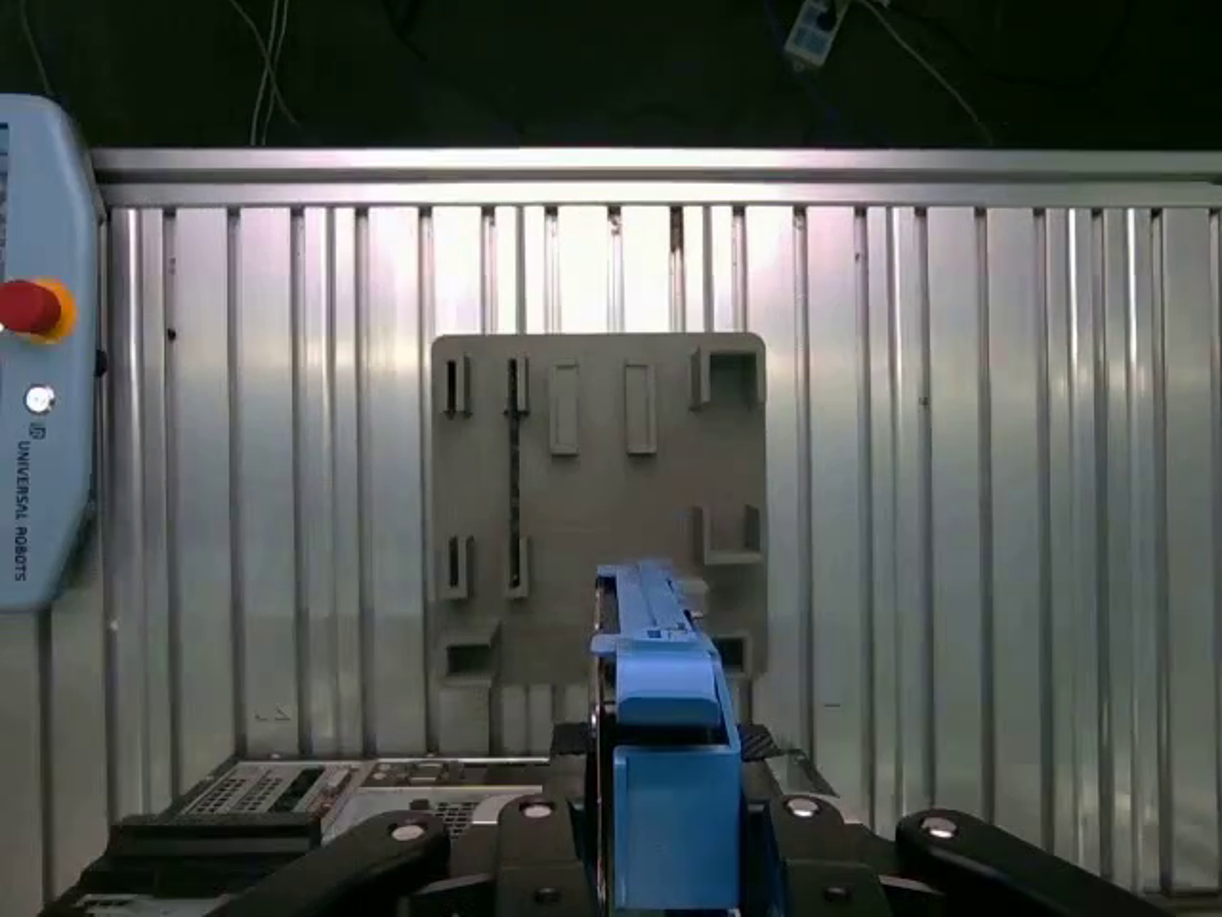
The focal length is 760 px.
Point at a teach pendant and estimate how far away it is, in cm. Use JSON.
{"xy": [39, 383], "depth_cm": 43.1}
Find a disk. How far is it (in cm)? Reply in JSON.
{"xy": [659, 747], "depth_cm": 11.7}
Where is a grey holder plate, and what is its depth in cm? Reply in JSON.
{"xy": [602, 497], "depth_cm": 47.3}
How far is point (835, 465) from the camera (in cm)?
48.9
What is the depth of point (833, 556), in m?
0.488
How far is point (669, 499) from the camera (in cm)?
47.5
